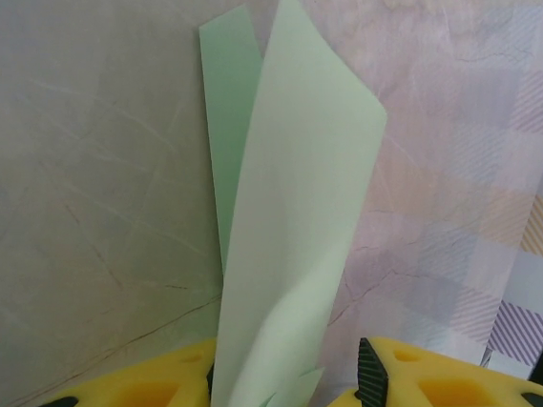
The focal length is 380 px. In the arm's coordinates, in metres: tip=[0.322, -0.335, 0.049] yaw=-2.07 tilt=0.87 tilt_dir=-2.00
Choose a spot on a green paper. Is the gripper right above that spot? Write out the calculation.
Green paper: at (228, 44)
Going straight down, the gripper lands at: (275, 343)
Error right in the picture ≈ 0.008 m, after correcting for the viewing angle (in raw pixels, the point is left of the landing spot)
Error up in the picture ≈ 0.071 m
Picture right, in the arm's axes = (cos(yaw), sin(yaw)) = (cos(-2.07), sin(-2.07)) = (-0.479, -0.878)
Picture up, in the arm's axes = (-sin(yaw), cos(yaw)) = (0.878, -0.479)
Move = error right · picture right + error up · picture up = 0.008 · (-0.479, -0.878) + 0.071 · (0.878, -0.479) = (0.059, -0.041) m
Goal = tip + move = (0.322, -0.335) + (0.059, -0.041) = (0.381, -0.376) m
Length of the move = √(0.059² + (-0.041)²) = 0.072 m
Lined up (within 0.02 m)? 0.072 ≥ 0.02, so no
